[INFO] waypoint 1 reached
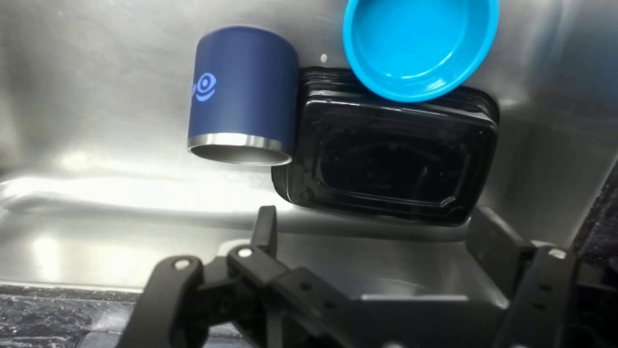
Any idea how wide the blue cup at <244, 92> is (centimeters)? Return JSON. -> {"answer_cm": 8.2}
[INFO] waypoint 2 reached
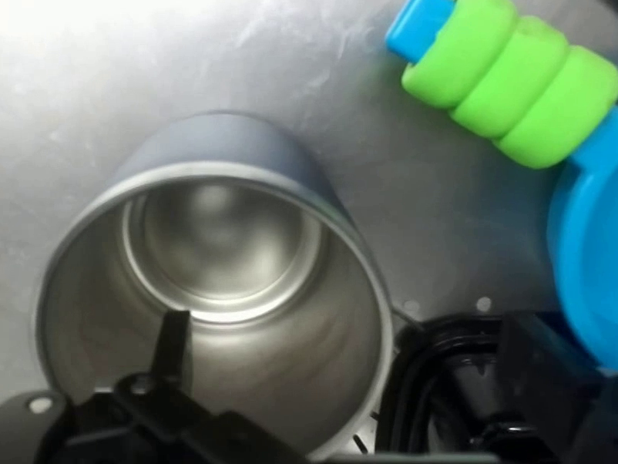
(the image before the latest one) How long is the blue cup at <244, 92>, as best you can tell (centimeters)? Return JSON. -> {"answer_cm": 12.1}
